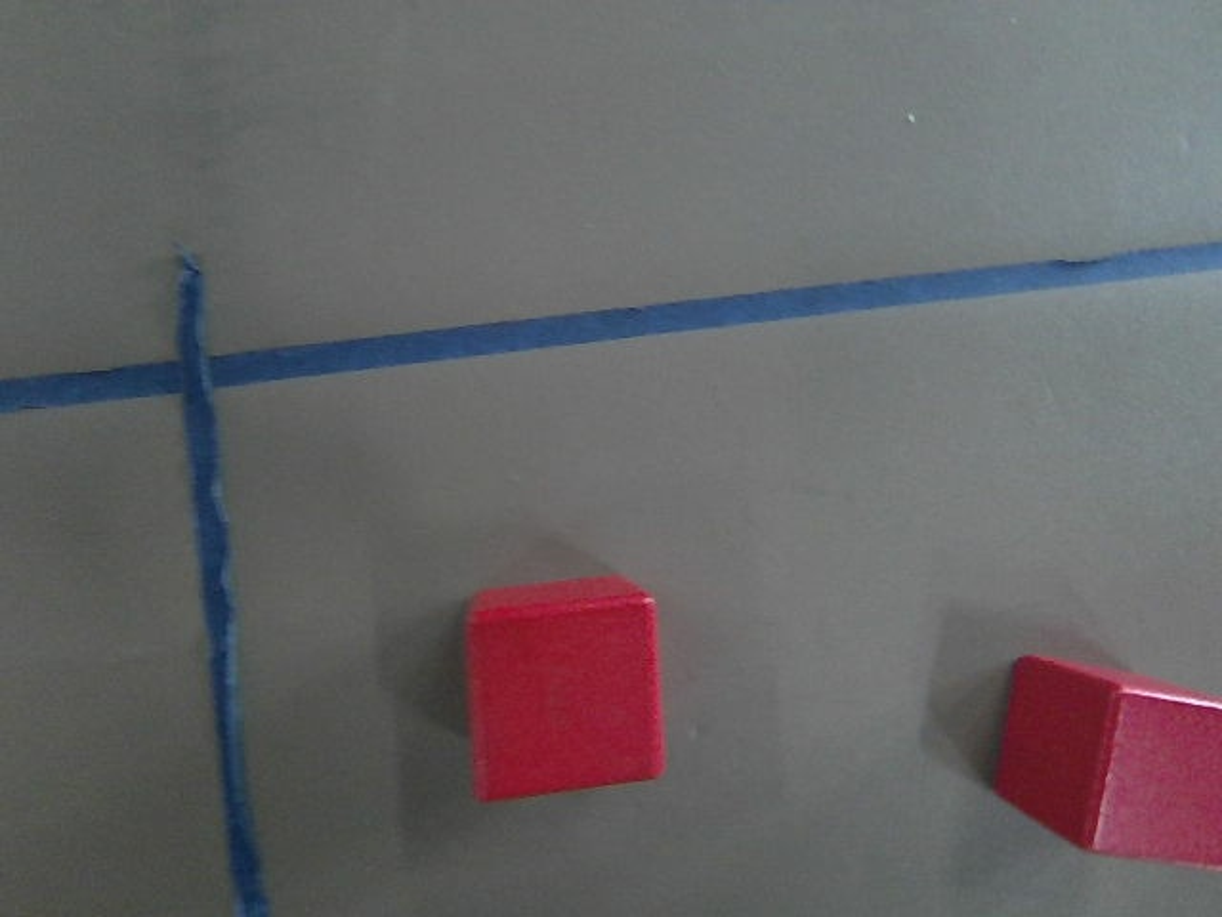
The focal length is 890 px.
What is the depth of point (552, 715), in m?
0.23
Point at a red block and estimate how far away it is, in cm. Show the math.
Pixel: (562, 654)
Endpoints: (468, 693), (659, 681)
Apparent size = sqrt((659 - 468)**2 + (693 - 681)**2) = 191 px
Actual size ~ 5.0 cm
Distance from the camera = focal length * actual size / apparent size = 890 * 5.0 / 191 = 23.3 cm
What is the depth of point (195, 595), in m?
0.26
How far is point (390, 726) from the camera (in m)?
0.27
